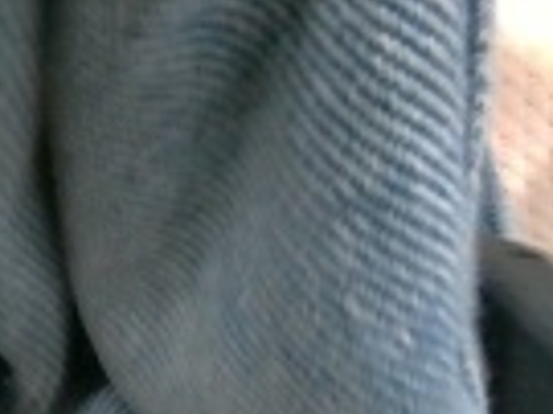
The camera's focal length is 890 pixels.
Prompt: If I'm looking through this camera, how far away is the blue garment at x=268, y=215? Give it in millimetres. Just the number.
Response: 68

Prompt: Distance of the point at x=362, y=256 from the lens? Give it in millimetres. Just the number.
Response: 67

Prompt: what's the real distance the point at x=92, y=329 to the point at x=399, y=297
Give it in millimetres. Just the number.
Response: 30

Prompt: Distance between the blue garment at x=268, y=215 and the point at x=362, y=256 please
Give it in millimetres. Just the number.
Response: 8

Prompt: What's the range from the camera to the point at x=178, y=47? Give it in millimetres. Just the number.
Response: 67

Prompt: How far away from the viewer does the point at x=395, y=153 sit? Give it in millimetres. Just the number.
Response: 65

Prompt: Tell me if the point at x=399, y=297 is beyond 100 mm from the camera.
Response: no

